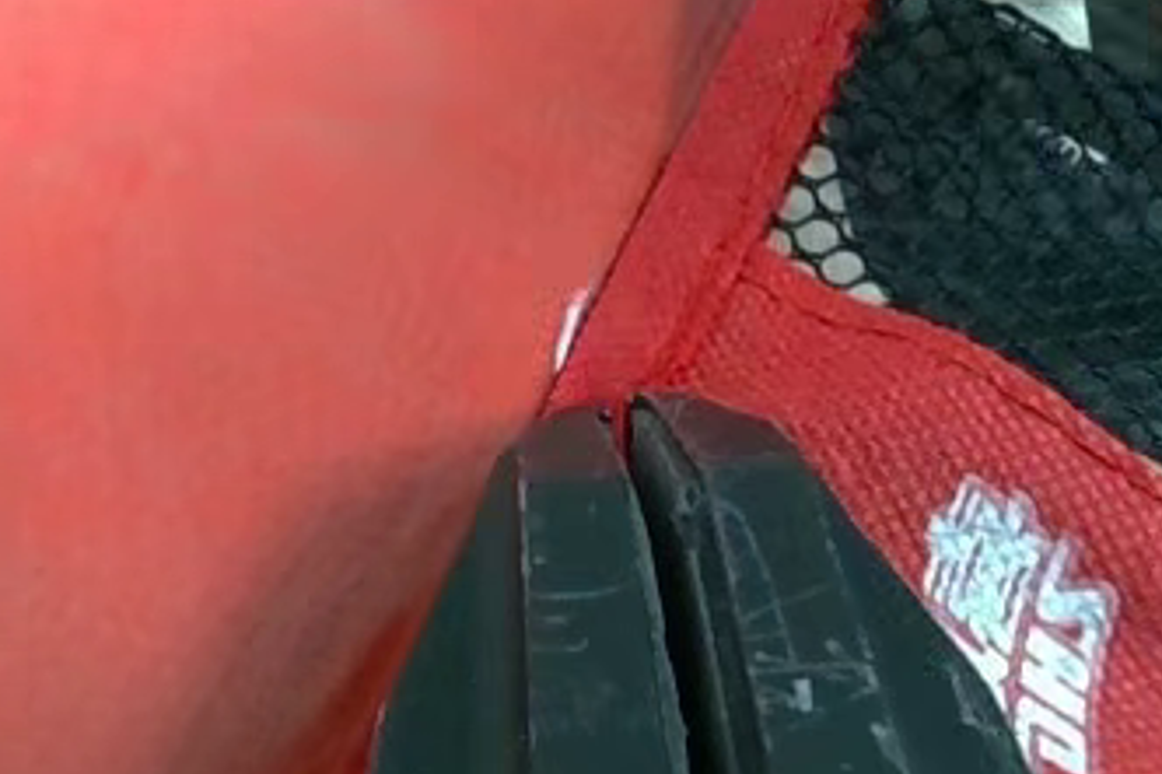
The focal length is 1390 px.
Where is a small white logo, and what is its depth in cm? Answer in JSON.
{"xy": [1009, 621], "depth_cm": 10.3}
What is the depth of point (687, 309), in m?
0.12
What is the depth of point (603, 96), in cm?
12.9
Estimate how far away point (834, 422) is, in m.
0.11
